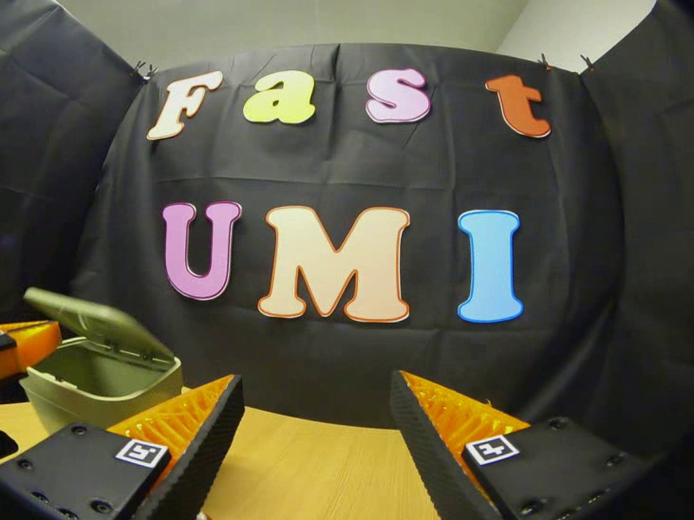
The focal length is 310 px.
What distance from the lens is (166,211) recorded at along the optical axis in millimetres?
795

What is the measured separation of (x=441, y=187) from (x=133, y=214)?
0.956 m

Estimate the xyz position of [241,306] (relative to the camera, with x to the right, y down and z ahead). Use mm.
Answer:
(-271, 140, 745)

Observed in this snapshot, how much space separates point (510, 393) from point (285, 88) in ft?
4.016

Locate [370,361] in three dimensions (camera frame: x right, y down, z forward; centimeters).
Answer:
(6.2, 28.0, 70.3)

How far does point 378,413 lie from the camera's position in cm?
69.5

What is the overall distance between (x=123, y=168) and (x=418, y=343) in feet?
3.808

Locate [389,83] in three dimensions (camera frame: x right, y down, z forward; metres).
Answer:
(0.148, -0.617, 0.787)

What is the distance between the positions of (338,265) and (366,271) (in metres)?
0.071

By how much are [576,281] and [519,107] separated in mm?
618

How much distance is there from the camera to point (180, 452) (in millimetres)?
75

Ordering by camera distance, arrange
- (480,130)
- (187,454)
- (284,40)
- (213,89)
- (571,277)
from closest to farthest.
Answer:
(187,454)
(571,277)
(480,130)
(213,89)
(284,40)

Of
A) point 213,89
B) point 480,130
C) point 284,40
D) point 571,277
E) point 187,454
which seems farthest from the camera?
point 284,40

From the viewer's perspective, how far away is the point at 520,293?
26.40 inches

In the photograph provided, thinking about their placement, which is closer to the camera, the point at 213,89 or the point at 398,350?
the point at 398,350

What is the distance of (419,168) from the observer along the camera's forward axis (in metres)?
0.742

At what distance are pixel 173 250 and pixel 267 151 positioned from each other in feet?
1.414

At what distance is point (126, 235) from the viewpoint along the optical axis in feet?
2.655

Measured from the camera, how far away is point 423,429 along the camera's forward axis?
0.102 m

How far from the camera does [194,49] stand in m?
1.683

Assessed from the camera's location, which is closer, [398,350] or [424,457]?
[424,457]

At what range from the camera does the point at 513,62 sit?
766 mm

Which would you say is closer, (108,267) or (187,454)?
(187,454)
